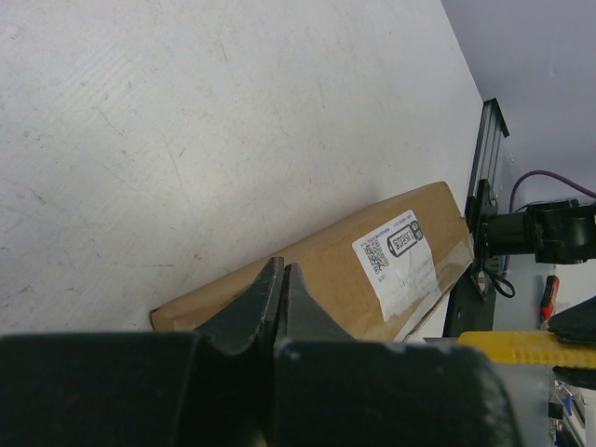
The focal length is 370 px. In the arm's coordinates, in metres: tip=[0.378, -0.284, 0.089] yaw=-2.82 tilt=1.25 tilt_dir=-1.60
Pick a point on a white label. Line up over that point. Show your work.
White label: at (394, 253)
Spot straight below the gripper: (189, 278)
Error right in the image ≈ 0.091 m
Error up in the image ≈ 0.016 m
Image right, in the arm's axes = (cos(yaw), sin(yaw)) = (cos(-2.82), sin(-2.82)) = (-0.949, -0.316)
Image up, in the arm's axes = (-sin(yaw), cos(yaw)) = (0.316, -0.949)
Move = error right * image right + error up * image up = 0.091 * (-0.949, -0.316) + 0.016 * (0.316, -0.949) = (-0.081, -0.044) m
Target = tip + move = (0.378, -0.284) + (-0.081, -0.044) = (0.297, -0.328) m
Length of the move = sqrt((-0.081)^2 + (-0.044)^2) = 0.092 m
Lined up before moving (within 0.02 m)? 0.092 >= 0.02, so no
